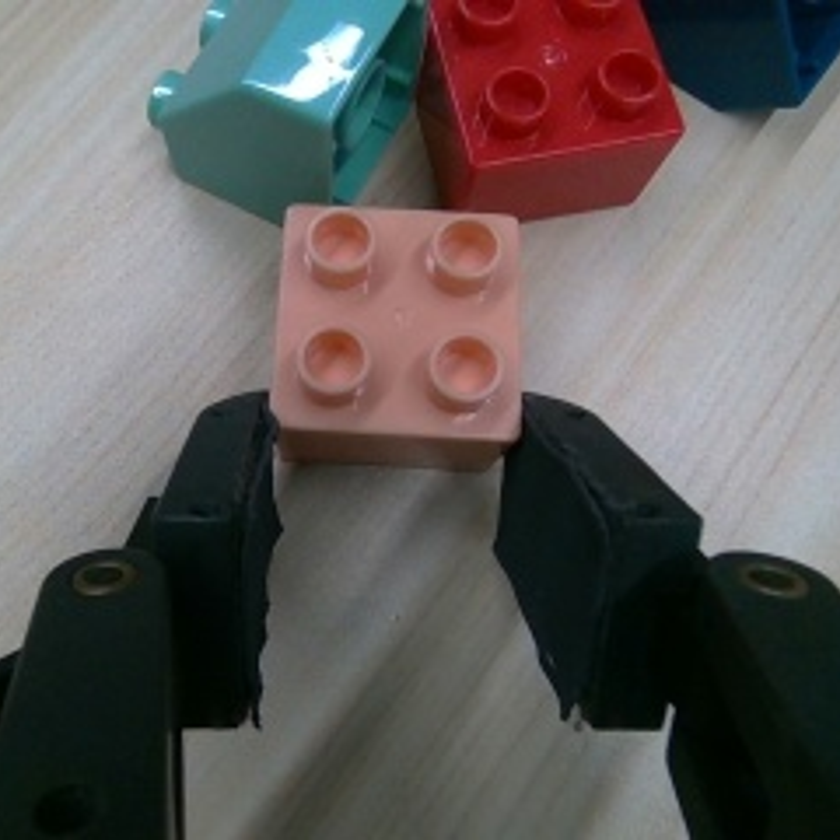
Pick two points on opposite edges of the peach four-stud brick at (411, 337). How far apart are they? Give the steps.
Real span ≈ 2.7 cm
Opposite edges: (279, 331), (521, 343)
Apparent span = √((521 − 279)² + (343 − 331)²) = 242 px
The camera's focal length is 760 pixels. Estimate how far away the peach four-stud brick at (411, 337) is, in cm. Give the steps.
Depth = focal length × real span / apparent span = 760 × 2.7 / 242 = 8.5 cm
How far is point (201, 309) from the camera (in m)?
0.121
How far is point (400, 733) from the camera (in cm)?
10.4
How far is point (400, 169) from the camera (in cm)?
12.7
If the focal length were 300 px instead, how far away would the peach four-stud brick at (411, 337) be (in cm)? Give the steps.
Depth = focal length × real span / apparent span = 300 × 2.7 / 242 = 3.3 cm
